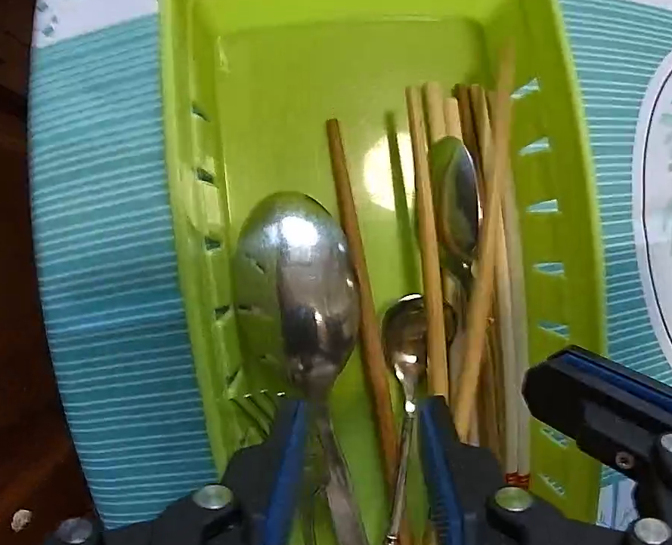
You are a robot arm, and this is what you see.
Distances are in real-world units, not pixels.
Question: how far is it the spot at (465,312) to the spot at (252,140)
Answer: approximately 9.4 centimetres

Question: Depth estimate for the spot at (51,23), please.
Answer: approximately 15.1 centimetres

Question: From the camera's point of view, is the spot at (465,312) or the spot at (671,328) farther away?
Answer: the spot at (671,328)

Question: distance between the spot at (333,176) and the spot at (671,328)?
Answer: approximately 16.9 centimetres

